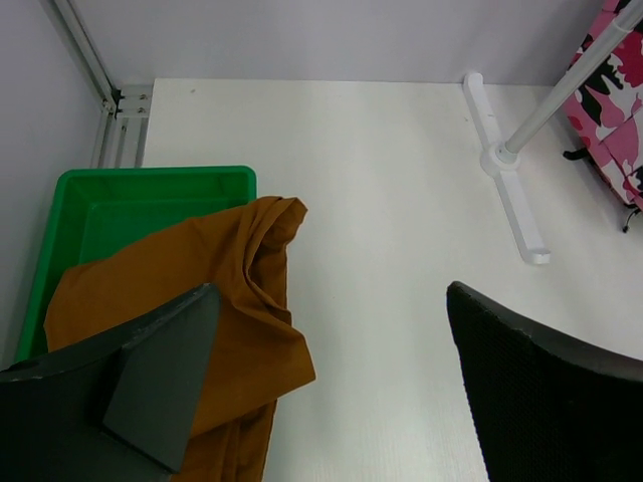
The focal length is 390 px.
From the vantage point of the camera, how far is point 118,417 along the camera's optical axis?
0.270 ft

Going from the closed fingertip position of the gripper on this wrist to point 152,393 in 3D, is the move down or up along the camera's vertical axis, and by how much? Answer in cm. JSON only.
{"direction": "down", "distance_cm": 1.9}

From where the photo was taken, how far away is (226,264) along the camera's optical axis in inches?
15.95

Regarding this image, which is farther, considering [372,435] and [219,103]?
[219,103]

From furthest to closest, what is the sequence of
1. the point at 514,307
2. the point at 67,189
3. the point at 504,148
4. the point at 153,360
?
the point at 504,148 > the point at 514,307 > the point at 67,189 > the point at 153,360

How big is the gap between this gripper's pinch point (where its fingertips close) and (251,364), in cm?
24.7

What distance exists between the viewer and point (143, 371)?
0.304 feet

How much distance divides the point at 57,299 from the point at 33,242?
0.125m

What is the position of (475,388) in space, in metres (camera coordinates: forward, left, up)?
(0.119, -0.045, -0.045)

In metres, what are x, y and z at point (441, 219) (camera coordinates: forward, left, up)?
(0.589, -0.173, 0.033)

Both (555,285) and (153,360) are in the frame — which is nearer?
(153,360)

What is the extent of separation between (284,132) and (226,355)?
0.389m

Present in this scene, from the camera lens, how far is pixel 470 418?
47.0 centimetres

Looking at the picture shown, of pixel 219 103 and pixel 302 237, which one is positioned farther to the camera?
pixel 219 103

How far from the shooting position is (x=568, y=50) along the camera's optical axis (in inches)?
26.58

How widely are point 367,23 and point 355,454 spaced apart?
1.964 feet

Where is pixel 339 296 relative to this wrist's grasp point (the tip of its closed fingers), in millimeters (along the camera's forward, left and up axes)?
(372, -16, -54)

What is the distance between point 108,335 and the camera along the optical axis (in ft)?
0.311

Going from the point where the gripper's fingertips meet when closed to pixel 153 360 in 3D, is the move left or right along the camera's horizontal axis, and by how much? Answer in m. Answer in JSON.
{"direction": "left", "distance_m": 0.044}

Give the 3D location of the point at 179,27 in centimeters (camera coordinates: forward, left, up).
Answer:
(57.9, 21.9, 31.9)

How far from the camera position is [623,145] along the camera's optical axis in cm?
56.6

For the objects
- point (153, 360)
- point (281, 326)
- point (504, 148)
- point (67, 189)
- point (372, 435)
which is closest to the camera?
point (153, 360)

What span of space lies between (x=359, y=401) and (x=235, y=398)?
174mm

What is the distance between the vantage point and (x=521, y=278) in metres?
0.559

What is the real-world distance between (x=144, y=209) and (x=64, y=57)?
0.796 ft

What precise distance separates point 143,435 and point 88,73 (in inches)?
26.85

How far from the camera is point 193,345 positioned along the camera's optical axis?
0.405ft
